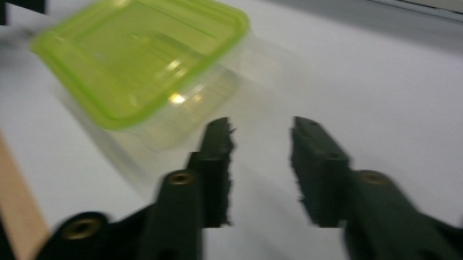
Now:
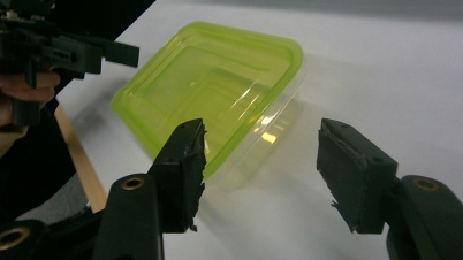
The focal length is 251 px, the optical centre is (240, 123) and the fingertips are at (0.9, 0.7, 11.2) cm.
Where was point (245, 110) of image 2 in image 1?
[178, 73]
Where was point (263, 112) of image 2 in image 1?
[196, 77]
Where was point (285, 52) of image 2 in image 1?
[233, 21]
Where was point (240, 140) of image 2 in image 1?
[168, 99]
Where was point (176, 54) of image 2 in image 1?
[122, 7]
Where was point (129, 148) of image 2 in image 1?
[48, 93]
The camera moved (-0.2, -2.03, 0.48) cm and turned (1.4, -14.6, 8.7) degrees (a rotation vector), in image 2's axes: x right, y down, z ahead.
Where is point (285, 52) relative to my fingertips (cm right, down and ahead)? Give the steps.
Same point in image 1: (233, 21)
Lens distortion: small
Without the rotation = (233, 21) rotated by (-1.4, 14.6, -8.7) degrees = (282, 24)
Disparity in y = 24 - 52 = -28 px
Pixels from centre = 24 - 123 = -99 px
Depth = (focal length * move down - pixels from centre * move ahead) / disparity = (251 * (-2.03) - (-99) * 0.48) / (-28) = (-509.53 - (-47.52)) / (-28) = -462.01 / (-28) = 16.5 cm
Right of the camera = (x - centre x) * depth / focal length = (285 - 240) * 16.5 / 251 = 3.0 cm
Down from the camera = (y - centre y) * depth / focal length = (52 - 123) * 16.5 / 251 = -4.7 cm
From the fingertips = (right, down, depth) - fingertips = (3.0, -4.7, 16.5) - (0.9, 0.7, 11.2) = (2.1, -5.4, 5.3) cm
Would closing now pinch that exact spot? no
